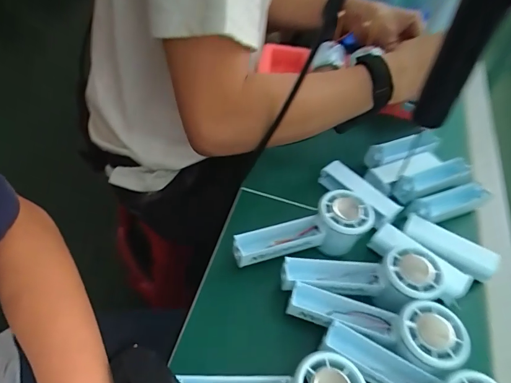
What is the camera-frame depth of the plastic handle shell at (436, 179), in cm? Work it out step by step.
Opposite edges: (391, 195), (469, 166)
Real size across the view ≈ 10.9 cm
Size in pixels = √((469 - 391)² + (195 - 166)²) = 83 px
Focal length ≈ 360 px
Depth = focal length × real size / size in pixels = 360 × 10.9 / 83 = 47.3 cm
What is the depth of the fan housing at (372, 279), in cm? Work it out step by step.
Opposite edges: (281, 289), (444, 274)
Real size across the view ≈ 16.3 cm
Size in pixels = √((444 - 281)² + (289 - 274)²) = 164 px
Depth = focal length × real size / size in pixels = 360 × 16.3 / 164 = 35.8 cm
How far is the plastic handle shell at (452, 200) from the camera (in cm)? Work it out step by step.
Opposite edges: (406, 213), (485, 189)
Real size across the view ≈ 10.2 cm
Size in pixels = √((485 - 406)² + (213 - 189)²) = 83 px
Depth = focal length × real size / size in pixels = 360 × 10.2 / 83 = 44.2 cm
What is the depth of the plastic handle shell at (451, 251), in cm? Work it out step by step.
Opposite edges: (405, 221), (495, 271)
Real size across the view ≈ 11.7 cm
Size in pixels = √((495 - 405)² + (271 - 221)²) = 103 px
Depth = focal length × real size / size in pixels = 360 × 11.7 / 103 = 40.9 cm
